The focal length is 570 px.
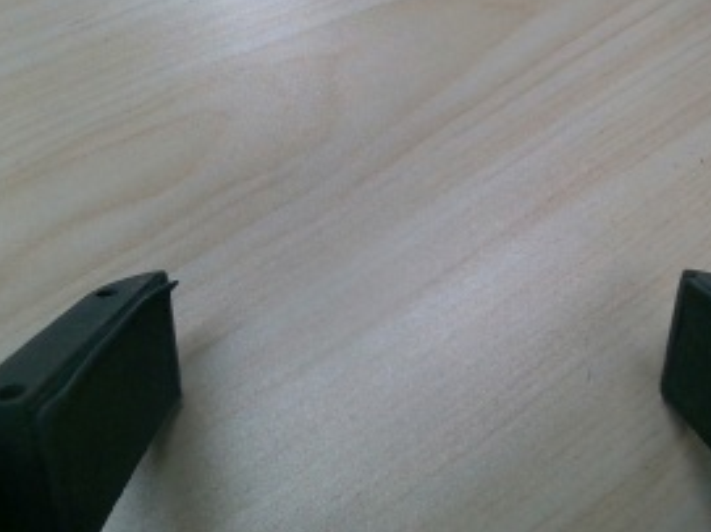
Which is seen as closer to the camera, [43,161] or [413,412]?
[413,412]

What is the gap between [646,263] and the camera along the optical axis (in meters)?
0.114

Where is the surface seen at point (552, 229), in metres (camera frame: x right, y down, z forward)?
(0.041, -0.008, 0.118)

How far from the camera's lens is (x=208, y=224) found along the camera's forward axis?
0.395 ft

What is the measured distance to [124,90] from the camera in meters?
0.139

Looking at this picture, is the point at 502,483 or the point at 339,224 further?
the point at 339,224

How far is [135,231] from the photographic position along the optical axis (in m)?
0.120

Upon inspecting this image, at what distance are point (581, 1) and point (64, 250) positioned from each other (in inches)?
5.61

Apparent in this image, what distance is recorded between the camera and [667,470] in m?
0.096

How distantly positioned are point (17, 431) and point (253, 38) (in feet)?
0.384

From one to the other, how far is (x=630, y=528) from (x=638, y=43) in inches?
4.54

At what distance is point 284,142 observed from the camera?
0.427 ft

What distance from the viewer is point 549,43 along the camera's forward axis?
0.144 meters

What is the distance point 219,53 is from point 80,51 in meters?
0.036

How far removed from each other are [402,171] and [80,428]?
84 millimetres

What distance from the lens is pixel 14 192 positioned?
12.5 cm

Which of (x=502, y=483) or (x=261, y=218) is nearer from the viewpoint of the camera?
(x=502, y=483)

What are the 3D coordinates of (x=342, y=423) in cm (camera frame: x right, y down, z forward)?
(-0.2, 2.8, 10.1)

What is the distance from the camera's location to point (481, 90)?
13.7 cm

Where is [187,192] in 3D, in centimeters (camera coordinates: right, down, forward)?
(-3.6, -1.6, 12.4)

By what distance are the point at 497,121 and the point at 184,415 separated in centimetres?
9.2
